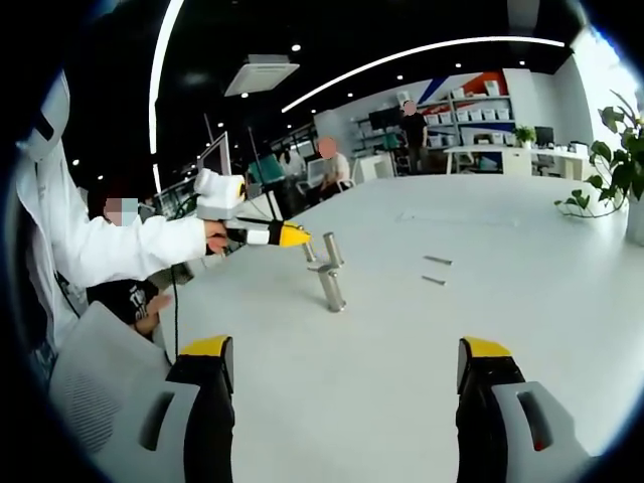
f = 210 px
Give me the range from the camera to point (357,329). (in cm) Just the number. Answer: 23.7
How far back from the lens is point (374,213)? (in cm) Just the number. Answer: 61.0
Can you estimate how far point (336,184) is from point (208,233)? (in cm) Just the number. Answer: 277.6
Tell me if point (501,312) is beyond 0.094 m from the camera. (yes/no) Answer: yes
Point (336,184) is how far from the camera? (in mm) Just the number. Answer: 2913
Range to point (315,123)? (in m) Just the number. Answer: 5.459
